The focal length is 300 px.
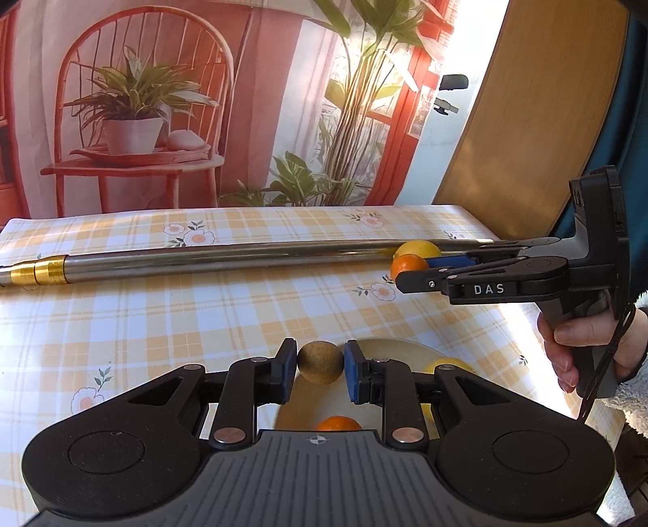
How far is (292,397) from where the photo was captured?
0.20m

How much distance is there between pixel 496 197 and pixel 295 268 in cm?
57.2

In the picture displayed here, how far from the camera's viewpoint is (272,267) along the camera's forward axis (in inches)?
13.16

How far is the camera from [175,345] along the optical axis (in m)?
0.23

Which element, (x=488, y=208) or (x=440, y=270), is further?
(x=488, y=208)

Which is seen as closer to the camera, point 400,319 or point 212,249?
point 212,249

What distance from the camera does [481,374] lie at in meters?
0.28

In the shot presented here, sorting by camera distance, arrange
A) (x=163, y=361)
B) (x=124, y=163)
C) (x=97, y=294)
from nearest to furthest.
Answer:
1. (x=163, y=361)
2. (x=97, y=294)
3. (x=124, y=163)

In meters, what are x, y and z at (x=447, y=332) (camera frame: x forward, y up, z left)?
(0.321, -0.066, -0.147)

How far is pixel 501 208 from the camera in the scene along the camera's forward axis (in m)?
0.64

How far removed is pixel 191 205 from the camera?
0.68 meters

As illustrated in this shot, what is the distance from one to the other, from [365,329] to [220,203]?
0.56m

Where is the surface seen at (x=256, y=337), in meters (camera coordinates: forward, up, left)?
(0.260, -0.056, 0.055)

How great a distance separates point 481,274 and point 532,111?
607 millimetres

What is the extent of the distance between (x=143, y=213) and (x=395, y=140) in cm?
62.8

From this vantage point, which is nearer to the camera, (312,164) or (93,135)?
(93,135)

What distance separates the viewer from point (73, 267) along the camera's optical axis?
22.9 centimetres

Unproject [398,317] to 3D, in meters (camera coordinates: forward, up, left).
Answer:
(0.322, -0.047, -0.087)

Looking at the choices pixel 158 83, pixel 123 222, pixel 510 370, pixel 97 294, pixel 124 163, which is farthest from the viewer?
pixel 124 163

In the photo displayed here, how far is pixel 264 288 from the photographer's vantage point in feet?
1.01

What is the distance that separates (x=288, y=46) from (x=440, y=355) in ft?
2.04

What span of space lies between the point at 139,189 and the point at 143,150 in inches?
3.83

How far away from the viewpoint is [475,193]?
656 millimetres
